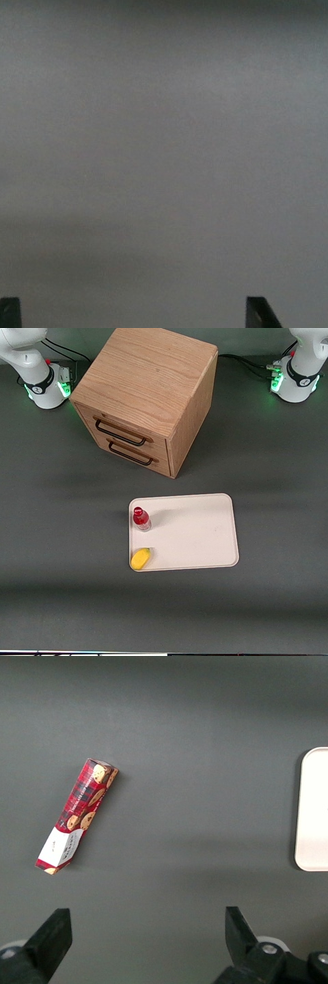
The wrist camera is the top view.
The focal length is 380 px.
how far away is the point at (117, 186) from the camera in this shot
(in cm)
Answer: approx. 58.4 cm
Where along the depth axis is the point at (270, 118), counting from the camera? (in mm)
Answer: approx. 572 mm
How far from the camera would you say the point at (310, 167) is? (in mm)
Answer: approx. 578 mm
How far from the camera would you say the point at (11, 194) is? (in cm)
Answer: approx. 58.8 cm
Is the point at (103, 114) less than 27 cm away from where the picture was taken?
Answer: no
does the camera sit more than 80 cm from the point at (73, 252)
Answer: no
